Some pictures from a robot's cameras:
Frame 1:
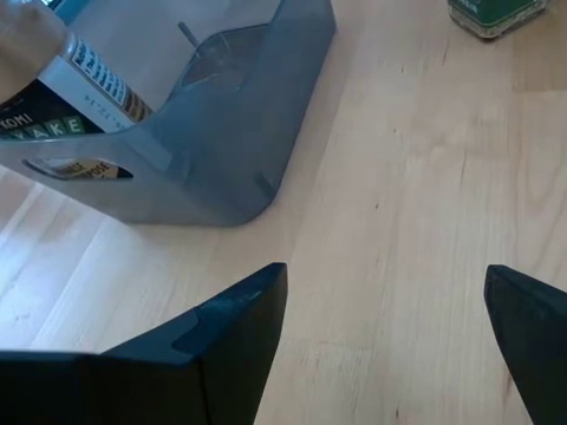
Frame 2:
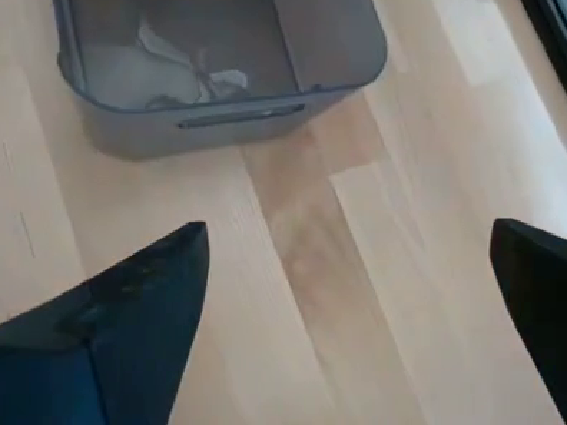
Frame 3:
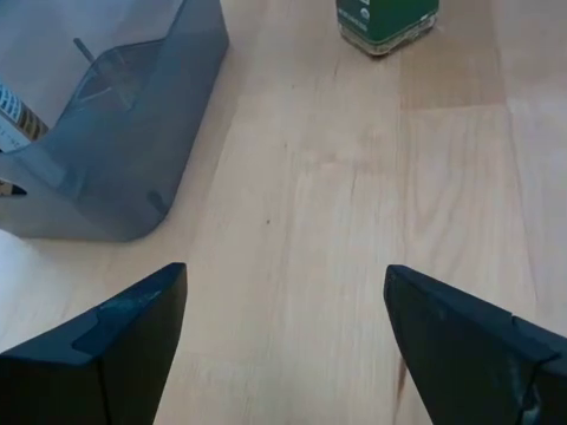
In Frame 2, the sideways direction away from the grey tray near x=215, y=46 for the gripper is right.
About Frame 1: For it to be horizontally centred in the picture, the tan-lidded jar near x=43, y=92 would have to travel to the right.
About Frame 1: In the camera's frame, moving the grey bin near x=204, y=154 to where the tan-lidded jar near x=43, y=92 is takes 65 millimetres to the left, 25 millimetres up and 5 millimetres back.
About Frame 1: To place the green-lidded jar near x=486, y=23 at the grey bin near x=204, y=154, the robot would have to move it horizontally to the left in the image.
